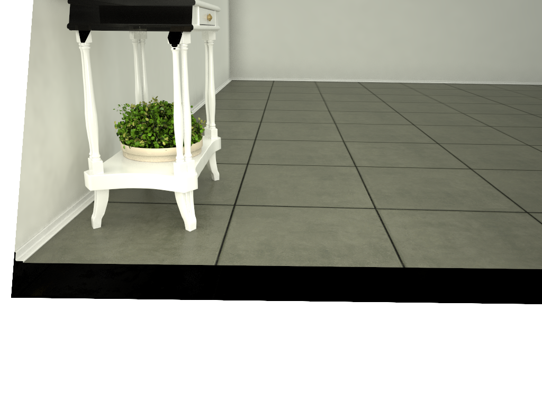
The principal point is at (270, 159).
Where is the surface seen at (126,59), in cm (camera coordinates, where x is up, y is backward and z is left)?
(52, -242, 75)

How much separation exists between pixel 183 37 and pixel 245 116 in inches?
93.9

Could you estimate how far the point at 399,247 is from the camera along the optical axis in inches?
62.5

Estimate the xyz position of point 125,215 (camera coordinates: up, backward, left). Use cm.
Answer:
(-22, -183, 57)

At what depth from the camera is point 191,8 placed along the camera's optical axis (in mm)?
1623

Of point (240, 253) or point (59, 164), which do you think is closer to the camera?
point (240, 253)

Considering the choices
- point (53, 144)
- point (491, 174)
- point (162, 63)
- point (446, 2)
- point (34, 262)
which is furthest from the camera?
point (446, 2)

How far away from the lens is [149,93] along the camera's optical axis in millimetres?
2842

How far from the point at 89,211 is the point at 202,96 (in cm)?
288

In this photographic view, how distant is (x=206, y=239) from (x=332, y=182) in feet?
2.74

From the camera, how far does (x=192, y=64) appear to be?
4.10 m

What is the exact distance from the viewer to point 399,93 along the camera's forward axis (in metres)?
5.48

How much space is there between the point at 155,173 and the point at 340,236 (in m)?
0.69

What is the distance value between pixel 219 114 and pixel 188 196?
2372 millimetres

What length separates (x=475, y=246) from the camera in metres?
1.60

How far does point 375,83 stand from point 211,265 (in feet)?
17.2

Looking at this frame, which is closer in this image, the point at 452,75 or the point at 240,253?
the point at 240,253

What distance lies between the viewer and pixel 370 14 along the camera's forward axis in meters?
6.44

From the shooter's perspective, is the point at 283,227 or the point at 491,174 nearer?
the point at 283,227

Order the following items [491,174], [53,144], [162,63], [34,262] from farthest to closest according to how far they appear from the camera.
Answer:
[162,63] > [491,174] > [53,144] > [34,262]

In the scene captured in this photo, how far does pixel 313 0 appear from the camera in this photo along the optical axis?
6.42 metres

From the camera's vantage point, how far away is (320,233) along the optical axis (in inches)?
66.4

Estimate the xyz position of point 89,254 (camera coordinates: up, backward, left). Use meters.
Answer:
(-0.31, -1.52, 0.59)
